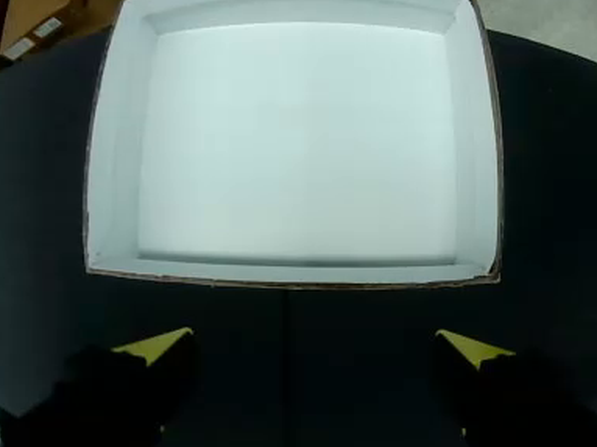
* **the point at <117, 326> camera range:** 0.37 meters
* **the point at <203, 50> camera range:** 0.35 meters
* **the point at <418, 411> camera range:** 0.35 meters
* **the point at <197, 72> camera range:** 0.35 meters
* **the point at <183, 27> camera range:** 0.34 meters
